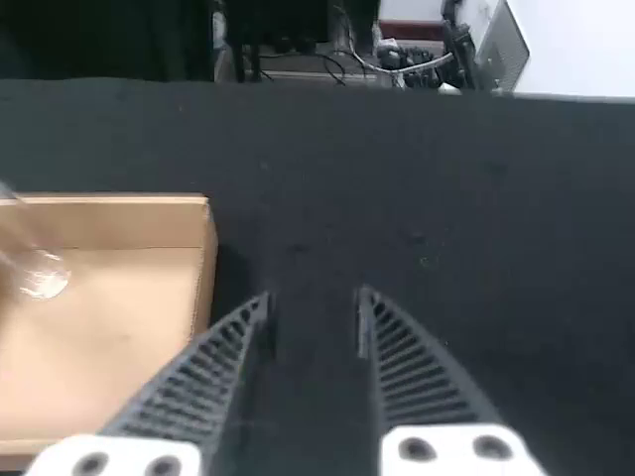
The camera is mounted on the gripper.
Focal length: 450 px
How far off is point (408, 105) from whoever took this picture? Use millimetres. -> 402
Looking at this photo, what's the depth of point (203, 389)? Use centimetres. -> 9.3
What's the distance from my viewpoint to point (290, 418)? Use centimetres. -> 25.5
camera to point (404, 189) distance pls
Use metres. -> 0.349
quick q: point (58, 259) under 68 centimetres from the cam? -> Yes.
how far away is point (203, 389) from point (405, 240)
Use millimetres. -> 249
